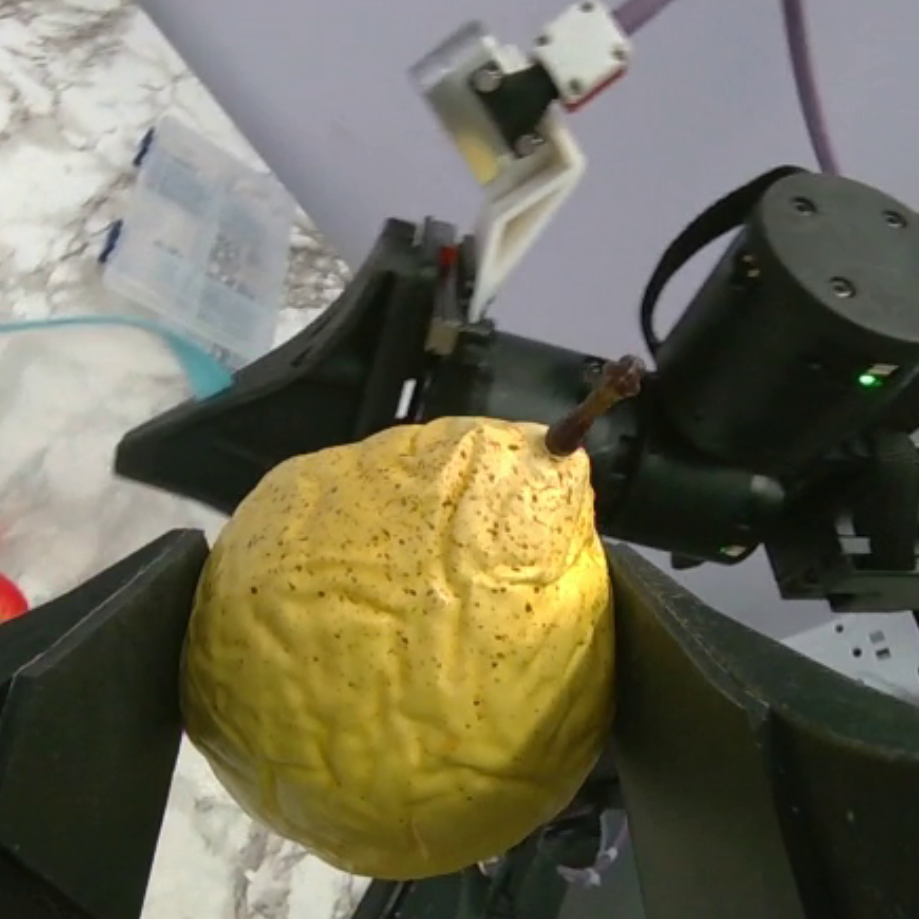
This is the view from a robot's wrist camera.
Q: How wide does the bumpy yellow toy pear measure? In inches, please. Return JSON.
A: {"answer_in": 2.4}
Q: What's the range from the camera to the bumpy yellow toy pear? In inches, please. Return JSON.
A: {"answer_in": 4.1}
